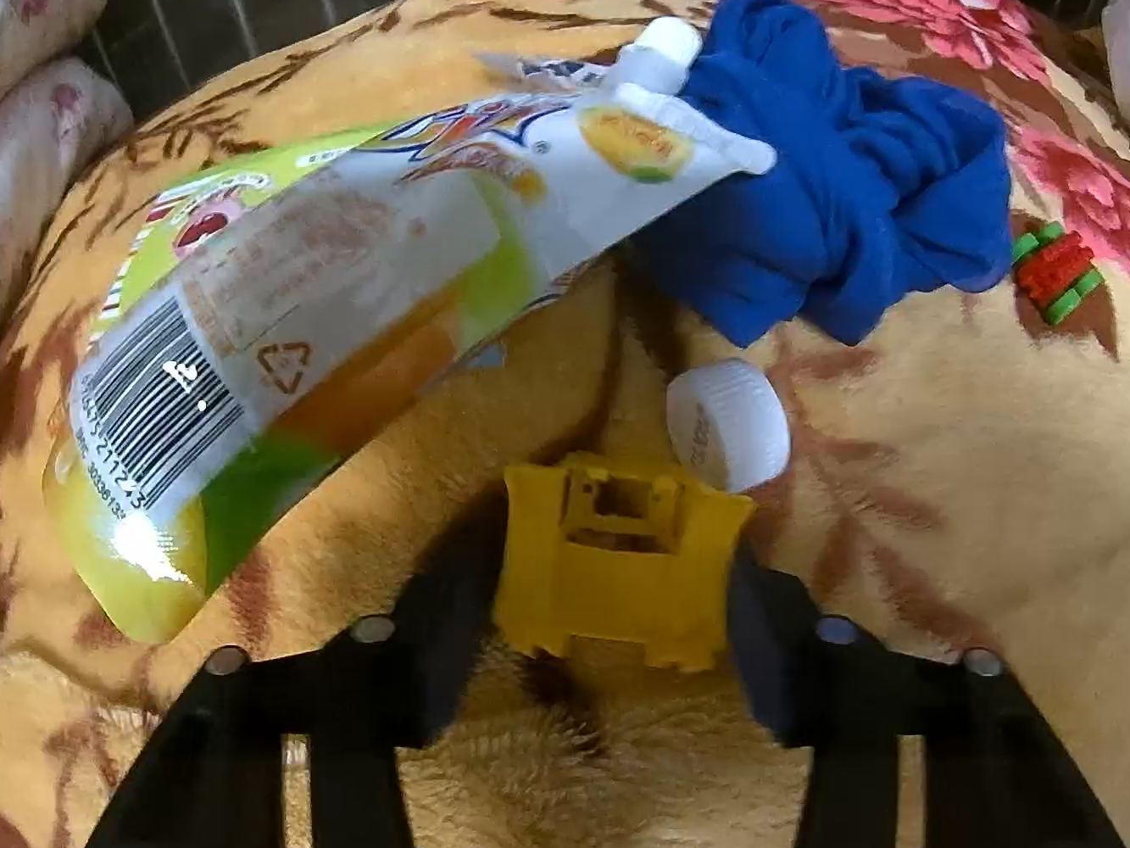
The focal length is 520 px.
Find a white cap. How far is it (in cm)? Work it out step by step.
Location: (727, 437)
Edge pixels: (703, 365), (752, 487)
Span in pixels = √((752 - 703)² + (487 - 365)²) = 131 px
Real span ≈ 2.9 cm
Depth = focal length × real span / span in pixels = 520 × 2.9 / 131 = 11.5 cm
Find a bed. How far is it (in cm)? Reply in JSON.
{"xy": [986, 500], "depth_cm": 12.5}
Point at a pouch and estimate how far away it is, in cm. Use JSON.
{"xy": [333, 331], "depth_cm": 6.0}
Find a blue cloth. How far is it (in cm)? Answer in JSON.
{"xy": [842, 220], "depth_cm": 11.0}
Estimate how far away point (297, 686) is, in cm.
6.3
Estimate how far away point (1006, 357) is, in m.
0.152
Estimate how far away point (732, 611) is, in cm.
9.2
